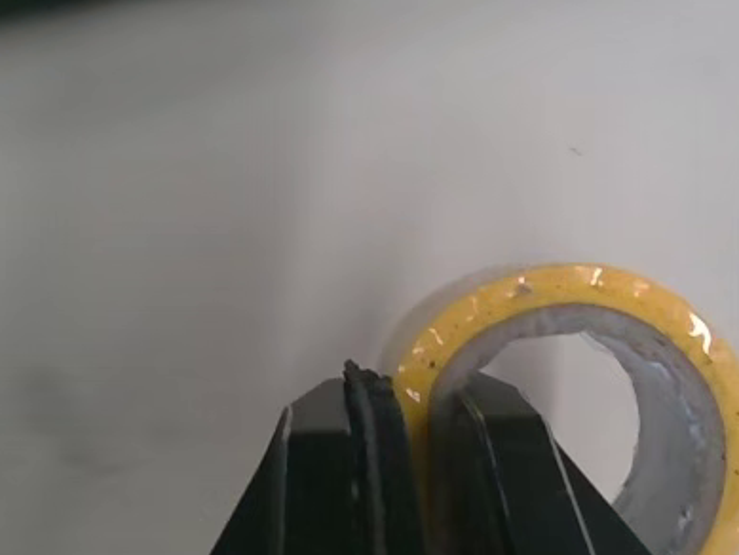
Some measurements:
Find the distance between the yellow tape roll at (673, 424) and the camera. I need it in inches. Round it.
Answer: 4in.
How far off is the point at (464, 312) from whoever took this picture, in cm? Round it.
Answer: 9cm.
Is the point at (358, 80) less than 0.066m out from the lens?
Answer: No.
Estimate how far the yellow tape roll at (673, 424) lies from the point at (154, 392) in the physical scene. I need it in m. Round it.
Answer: 0.08m.
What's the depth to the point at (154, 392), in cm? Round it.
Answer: 13cm.
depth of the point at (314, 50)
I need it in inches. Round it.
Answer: 6in.
